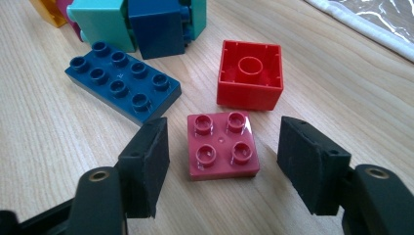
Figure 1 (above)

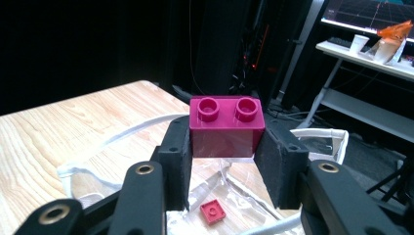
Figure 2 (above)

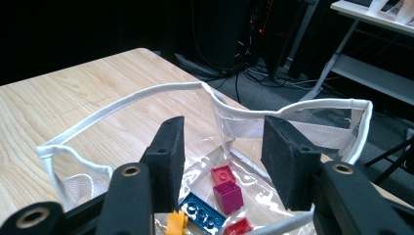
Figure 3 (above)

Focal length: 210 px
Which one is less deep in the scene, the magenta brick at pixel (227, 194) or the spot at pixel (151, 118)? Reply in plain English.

Measured from the camera, the closer of the magenta brick at pixel (227, 194) and the spot at pixel (151, 118) is the magenta brick at pixel (227, 194).

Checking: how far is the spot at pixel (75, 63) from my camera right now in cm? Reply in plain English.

The spot at pixel (75, 63) lies at roughly 129.5cm from the camera.

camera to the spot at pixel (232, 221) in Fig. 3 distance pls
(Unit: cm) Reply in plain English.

Measured from the camera, the spot at pixel (232, 221) in Fig. 3 is 29.8cm away.

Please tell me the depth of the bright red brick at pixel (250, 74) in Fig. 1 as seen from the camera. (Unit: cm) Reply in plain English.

From where the picture was taken, the bright red brick at pixel (250, 74) in Fig. 1 is about 10.7cm away.

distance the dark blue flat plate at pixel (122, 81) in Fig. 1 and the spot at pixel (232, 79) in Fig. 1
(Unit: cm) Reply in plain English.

Taking depth into account, the dark blue flat plate at pixel (122, 81) in Fig. 1 and the spot at pixel (232, 79) in Fig. 1 are 6.1cm apart.

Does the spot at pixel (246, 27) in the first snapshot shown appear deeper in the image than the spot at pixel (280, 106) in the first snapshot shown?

Yep.

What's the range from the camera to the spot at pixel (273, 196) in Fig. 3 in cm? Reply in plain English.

Looking through the camera, the spot at pixel (273, 196) in Fig. 3 is about 33.7cm away.

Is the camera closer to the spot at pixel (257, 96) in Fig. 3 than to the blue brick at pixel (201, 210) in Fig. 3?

Nope.

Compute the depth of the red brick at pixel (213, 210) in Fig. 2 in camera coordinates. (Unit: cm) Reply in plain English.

The photo places the red brick at pixel (213, 210) in Fig. 2 at a depth of 34.1cm.

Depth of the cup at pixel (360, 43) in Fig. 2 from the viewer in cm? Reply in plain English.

By my estimate, the cup at pixel (360, 43) in Fig. 2 is 122.4cm from the camera.

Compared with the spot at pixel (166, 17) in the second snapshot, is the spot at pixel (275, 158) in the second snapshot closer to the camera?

Yep.

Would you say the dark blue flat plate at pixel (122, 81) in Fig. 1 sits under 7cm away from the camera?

Nope.

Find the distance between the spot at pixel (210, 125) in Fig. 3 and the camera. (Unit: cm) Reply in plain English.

The photo places the spot at pixel (210, 125) in Fig. 3 at a depth of 43.7cm.

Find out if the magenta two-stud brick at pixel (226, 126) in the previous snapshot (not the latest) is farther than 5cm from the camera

Yep.

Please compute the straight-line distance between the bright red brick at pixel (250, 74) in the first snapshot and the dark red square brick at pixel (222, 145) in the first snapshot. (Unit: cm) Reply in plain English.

The 3D distance between the bright red brick at pixel (250, 74) in the first snapshot and the dark red square brick at pixel (222, 145) in the first snapshot comes to 3.8cm.

